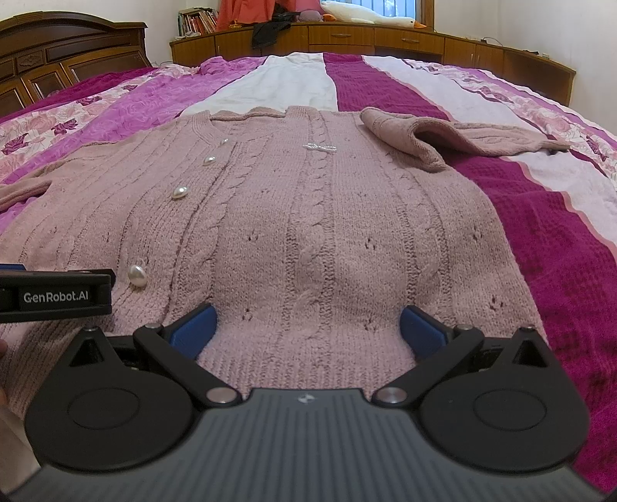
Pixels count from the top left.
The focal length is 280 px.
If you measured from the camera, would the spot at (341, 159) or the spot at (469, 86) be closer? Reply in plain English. The spot at (341, 159) is the nearer one.
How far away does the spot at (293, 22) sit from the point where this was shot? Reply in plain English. The camera is 1.89m from the spot at (293, 22).
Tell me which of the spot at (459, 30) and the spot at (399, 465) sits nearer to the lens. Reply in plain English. The closer one is the spot at (399, 465).
